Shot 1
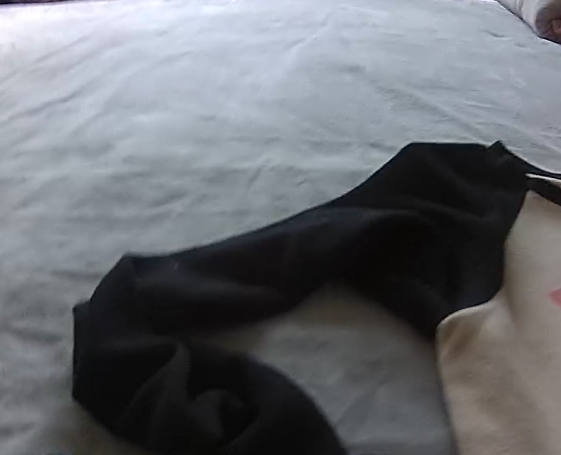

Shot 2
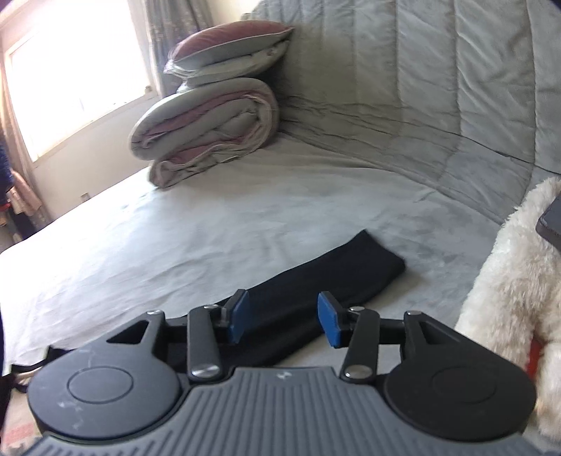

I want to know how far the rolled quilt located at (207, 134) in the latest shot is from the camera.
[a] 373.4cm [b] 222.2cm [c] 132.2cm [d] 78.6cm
d
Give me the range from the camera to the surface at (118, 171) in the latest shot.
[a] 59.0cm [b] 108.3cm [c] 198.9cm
c
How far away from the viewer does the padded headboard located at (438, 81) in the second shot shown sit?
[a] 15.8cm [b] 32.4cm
b
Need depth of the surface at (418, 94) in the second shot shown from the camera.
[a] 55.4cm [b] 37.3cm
b
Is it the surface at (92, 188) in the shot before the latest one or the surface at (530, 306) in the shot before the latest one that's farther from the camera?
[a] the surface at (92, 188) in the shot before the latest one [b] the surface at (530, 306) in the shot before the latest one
a
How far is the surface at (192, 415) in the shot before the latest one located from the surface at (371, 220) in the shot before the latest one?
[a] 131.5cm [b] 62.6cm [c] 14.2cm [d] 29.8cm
c
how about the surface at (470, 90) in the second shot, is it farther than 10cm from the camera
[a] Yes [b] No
a
